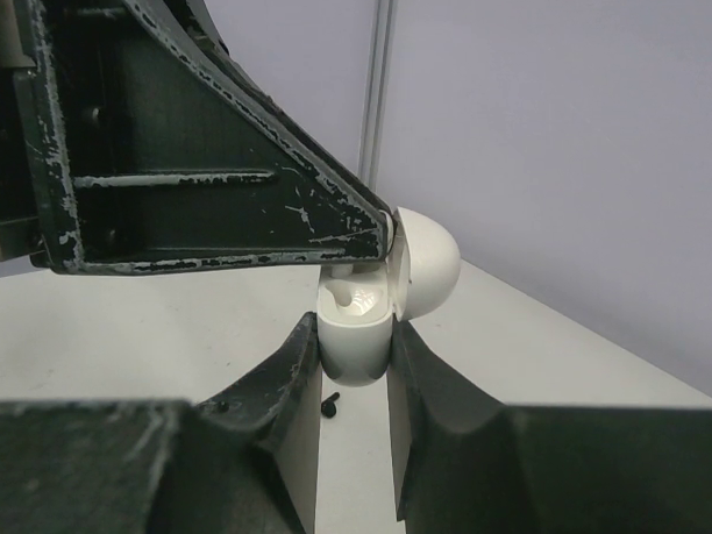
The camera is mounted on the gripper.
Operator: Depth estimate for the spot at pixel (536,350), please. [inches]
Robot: Around 21.0 inches.
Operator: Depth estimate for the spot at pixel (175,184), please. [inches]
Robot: Around 4.5 inches.
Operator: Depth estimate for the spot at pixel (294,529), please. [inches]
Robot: Around 3.1 inches.
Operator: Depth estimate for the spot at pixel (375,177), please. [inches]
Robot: Around 36.4 inches.
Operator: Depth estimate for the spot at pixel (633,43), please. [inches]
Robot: Around 19.9 inches.
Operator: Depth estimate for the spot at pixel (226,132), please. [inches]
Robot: Around 4.5 inches.
